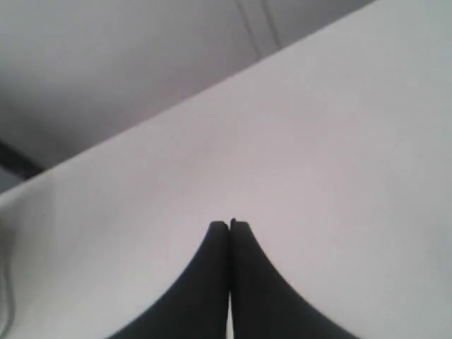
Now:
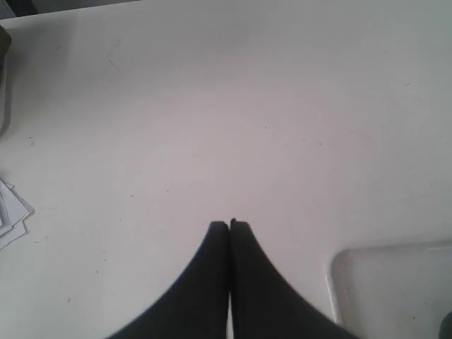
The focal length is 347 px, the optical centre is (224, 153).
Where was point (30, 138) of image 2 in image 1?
[33, 327]
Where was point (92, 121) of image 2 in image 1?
[90, 286]
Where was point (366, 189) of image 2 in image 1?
[406, 280]
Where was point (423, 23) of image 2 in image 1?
[393, 56]
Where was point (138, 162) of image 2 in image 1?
hidden
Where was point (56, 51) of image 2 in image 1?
[42, 216]
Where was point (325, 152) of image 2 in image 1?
[343, 244]
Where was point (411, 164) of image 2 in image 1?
[446, 230]
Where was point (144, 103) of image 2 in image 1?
[136, 246]
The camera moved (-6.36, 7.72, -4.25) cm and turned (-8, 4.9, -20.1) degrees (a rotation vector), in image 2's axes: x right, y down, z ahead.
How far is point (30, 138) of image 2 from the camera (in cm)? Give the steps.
Same point in image 1: (33, 327)
Lens distortion: small
Corrected for the turn = (33, 327) rotated by (8, -4.9, 20.1) degrees = (-39, 199)
Disparity in x = -39 - 30 = -69 px
Pixels from centre = -39 - 224 = -263 px
Depth = (focal length * move right - pixels from centre * move ahead) / disparity = (347 * (-6.36) - (-263) * (-4.25)) / (-69) = (-2206.92 - 1117.75) / (-69) = -3324.67 / (-69) = 48.2 cm
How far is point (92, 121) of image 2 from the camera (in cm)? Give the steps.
Same point in image 1: (90, 286)
Lens distortion: small
Corrected for the turn = (90, 286) rotated by (8, -4.9, 20.1) degrees = (30, 179)
Disparity in x = 30 - 92 = -62 px
Pixels from centre = 30 - 224 = -194 px
Depth = (focal length * move right - pixels from centre * move ahead) / disparity = (347 * (-6.36) - (-194) * (-4.25)) / (-62) = (-2206.92 - 824.5) / (-62) = -3031.42 / (-62) = 48.9 cm
